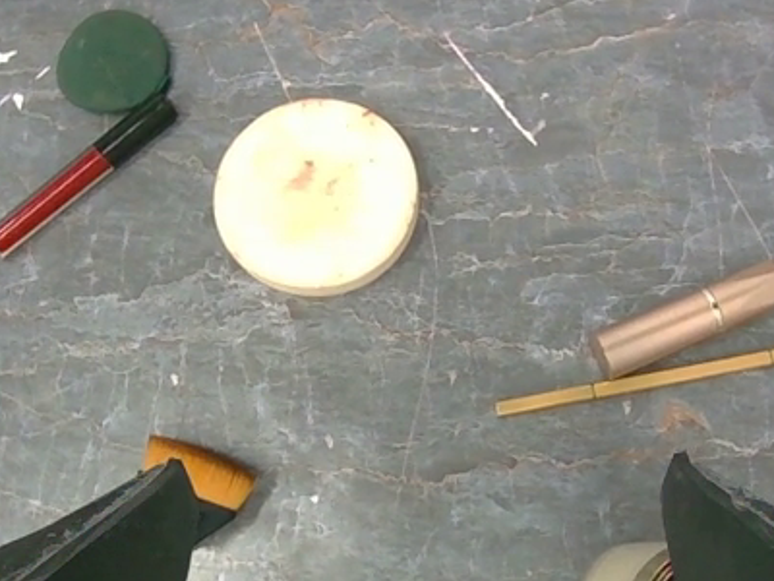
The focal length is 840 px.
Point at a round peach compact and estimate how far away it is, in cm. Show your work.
Pixel: (316, 196)
Edge pixels: (213, 198), (420, 198)
Size in the image = 420 - 213 = 207 px
True size ≈ 8.9 cm
Depth = focal length · true size / size in the image = 840 · 8.9 / 207 = 36.1 cm
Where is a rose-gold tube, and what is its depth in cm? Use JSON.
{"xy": [689, 320], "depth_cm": 33.1}
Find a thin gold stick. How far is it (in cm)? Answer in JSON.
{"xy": [680, 374], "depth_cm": 34.0}
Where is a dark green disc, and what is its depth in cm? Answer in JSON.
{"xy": [111, 61], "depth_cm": 38.2}
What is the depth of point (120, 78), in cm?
37.9
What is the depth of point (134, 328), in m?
0.36
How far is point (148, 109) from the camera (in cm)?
37.2
